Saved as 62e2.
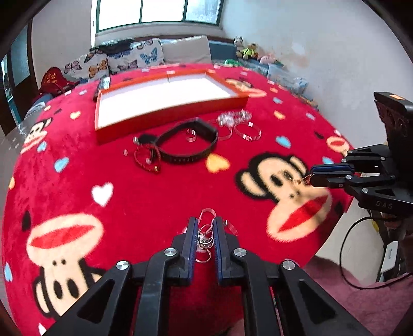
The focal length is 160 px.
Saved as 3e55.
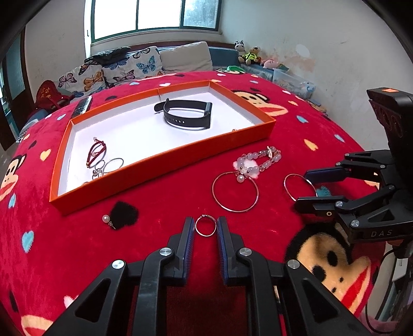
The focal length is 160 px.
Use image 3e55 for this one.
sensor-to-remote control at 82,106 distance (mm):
254
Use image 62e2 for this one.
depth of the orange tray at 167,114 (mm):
239
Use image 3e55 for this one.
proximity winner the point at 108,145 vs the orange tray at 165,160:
orange tray at 165,160
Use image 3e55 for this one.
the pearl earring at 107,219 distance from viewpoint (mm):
125
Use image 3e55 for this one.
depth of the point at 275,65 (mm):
1371
